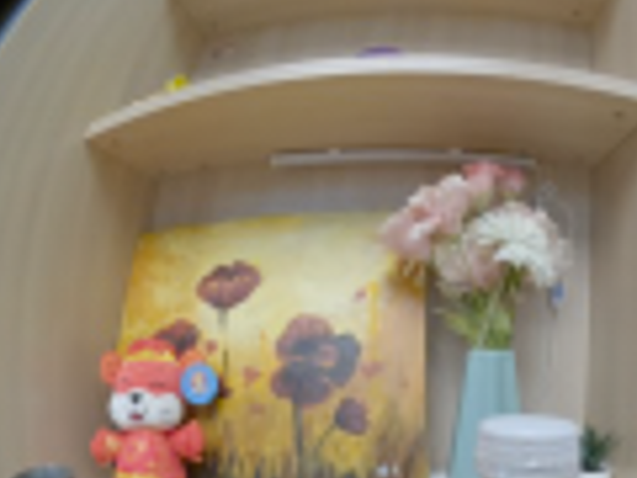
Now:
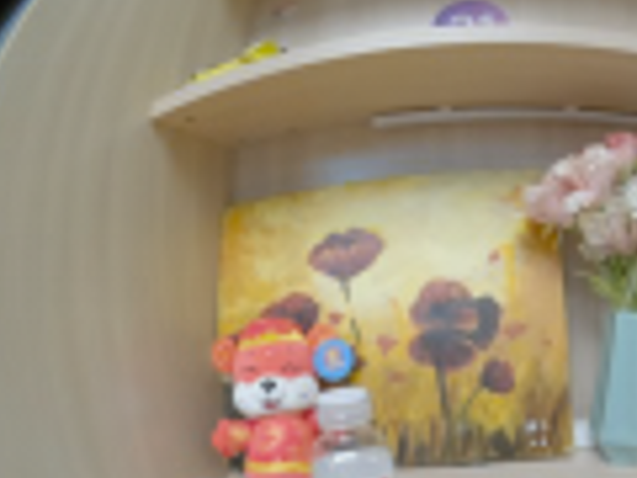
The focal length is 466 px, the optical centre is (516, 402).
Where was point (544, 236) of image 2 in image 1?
[406, 273]
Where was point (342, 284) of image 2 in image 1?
[220, 314]
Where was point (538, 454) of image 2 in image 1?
out of view
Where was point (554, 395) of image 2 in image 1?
[408, 440]
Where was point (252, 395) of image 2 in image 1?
[122, 406]
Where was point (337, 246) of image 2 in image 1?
[222, 278]
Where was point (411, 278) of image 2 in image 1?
[281, 312]
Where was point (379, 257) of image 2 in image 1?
[256, 290]
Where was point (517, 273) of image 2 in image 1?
[380, 312]
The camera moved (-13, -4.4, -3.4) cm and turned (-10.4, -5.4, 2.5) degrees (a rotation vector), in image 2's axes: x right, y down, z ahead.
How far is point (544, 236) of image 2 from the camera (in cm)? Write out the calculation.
Same point in image 1: (406, 273)
Lens distortion: too large to triangulate
Depth ≈ 59.0 cm
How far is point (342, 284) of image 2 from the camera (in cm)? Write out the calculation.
Same point in image 1: (220, 314)
Lens distortion: too large to triangulate
Depth ≈ 58.2 cm
